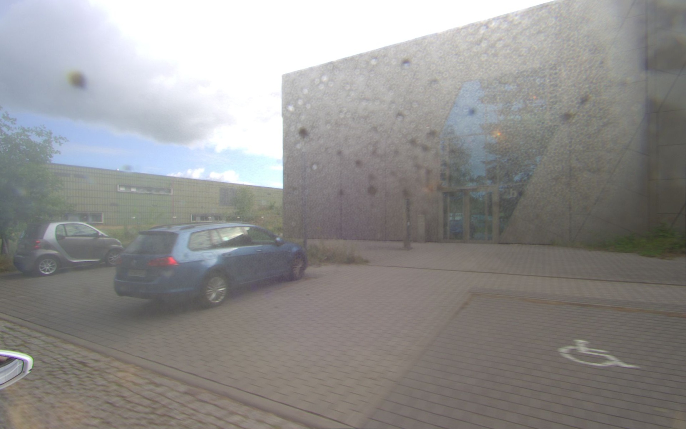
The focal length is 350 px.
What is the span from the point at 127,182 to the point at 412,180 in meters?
65.3

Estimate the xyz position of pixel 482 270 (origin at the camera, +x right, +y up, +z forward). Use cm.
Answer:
(375, -128, 942)

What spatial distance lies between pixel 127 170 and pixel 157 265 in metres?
71.4

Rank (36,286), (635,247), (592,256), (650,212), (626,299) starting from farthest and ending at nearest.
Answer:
1. (650,212)
2. (635,247)
3. (592,256)
4. (36,286)
5. (626,299)

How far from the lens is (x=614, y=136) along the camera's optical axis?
13.8 metres

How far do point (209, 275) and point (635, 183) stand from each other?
50.8 ft

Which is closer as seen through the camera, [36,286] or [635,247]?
[36,286]

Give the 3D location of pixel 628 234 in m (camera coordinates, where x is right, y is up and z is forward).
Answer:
(10.98, -0.49, 13.53)

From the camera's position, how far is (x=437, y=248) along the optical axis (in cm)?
1475

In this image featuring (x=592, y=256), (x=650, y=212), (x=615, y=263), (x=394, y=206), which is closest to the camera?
(x=615, y=263)

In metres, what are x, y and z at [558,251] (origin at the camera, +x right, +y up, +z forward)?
(7.74, -1.07, 12.60)

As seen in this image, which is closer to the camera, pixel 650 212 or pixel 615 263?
pixel 615 263

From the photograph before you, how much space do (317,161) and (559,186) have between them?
12391mm

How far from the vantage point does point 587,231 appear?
14.2 metres

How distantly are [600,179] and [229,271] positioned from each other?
14612 mm

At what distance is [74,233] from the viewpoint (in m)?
11.2

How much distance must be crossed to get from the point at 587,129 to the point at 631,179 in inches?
96.6

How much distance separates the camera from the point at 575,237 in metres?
14.4

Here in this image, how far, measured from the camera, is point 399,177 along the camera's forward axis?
1822 centimetres

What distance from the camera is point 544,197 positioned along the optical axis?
15.0 meters

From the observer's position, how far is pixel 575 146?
14.4 m

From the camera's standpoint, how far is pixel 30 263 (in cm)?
1013

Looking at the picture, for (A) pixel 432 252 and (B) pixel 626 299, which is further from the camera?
(A) pixel 432 252
